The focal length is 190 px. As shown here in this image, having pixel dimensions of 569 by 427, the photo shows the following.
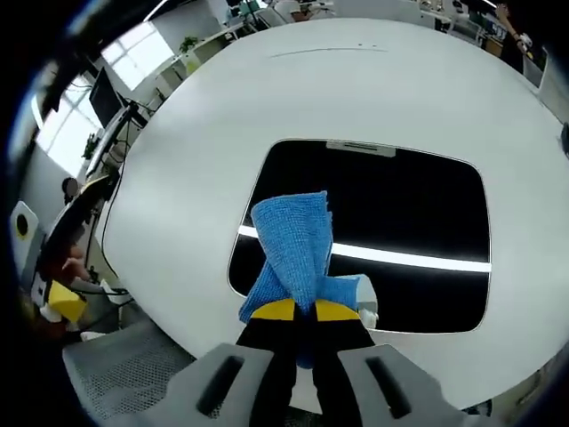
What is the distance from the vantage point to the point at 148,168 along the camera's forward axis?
28.2cm

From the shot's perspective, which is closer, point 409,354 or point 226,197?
point 409,354

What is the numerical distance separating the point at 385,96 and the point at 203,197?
0.267 meters

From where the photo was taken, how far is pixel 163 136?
314mm

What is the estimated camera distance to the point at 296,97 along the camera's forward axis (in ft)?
0.740

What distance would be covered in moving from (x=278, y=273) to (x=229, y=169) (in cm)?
14.7

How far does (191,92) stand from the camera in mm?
380

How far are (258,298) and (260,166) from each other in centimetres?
13.3

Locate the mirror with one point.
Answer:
(399,219)

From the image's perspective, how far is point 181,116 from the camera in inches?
12.50

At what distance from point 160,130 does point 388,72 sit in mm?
513

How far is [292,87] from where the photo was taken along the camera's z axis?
23.9cm

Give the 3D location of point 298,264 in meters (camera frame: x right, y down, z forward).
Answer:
(0.002, 0.027, 0.105)

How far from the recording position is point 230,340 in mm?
136

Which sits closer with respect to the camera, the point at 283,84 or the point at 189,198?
the point at 189,198

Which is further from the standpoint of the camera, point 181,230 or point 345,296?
point 181,230

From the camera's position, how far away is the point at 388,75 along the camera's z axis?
8.18 inches

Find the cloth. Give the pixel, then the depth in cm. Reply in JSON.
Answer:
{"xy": [298, 253], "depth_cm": 10.7}

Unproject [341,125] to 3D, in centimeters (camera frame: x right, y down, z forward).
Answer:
(5.3, -10.1, 18.6)
